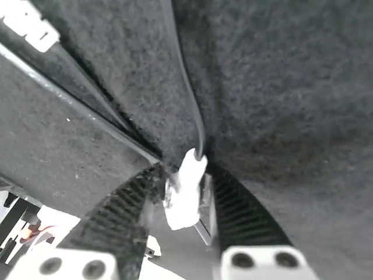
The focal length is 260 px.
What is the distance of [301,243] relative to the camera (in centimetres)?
15.6

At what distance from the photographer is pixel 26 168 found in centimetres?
19.7

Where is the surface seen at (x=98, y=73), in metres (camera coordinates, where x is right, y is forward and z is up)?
(-0.032, 0.101, 0.024)

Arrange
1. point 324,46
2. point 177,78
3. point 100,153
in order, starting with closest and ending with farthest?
point 324,46 < point 177,78 < point 100,153

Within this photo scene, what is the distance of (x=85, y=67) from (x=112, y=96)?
0.049ft

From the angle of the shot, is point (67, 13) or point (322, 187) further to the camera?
point (322, 187)

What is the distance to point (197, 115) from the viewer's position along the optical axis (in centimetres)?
10.0

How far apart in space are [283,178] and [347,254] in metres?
0.079

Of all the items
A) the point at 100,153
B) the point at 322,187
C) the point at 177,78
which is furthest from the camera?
the point at 100,153

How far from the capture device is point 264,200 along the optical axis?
133 mm

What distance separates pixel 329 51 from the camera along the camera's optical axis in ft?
0.231

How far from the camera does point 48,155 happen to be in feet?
0.553

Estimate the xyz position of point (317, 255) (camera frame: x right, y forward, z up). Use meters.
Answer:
(0.083, 0.163, -0.074)

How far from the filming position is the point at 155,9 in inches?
2.96

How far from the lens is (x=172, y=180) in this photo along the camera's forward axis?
4.87 inches

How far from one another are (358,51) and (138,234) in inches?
3.39

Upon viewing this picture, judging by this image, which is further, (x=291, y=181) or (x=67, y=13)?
(x=291, y=181)

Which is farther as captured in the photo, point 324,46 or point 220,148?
point 220,148

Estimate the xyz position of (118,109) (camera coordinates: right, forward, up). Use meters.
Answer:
(-0.028, 0.114, 0.011)

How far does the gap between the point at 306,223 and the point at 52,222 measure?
0.236 m

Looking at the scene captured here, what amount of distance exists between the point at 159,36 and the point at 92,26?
23 mm

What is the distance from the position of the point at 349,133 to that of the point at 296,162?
0.024 meters

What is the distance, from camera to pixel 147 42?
0.084 meters
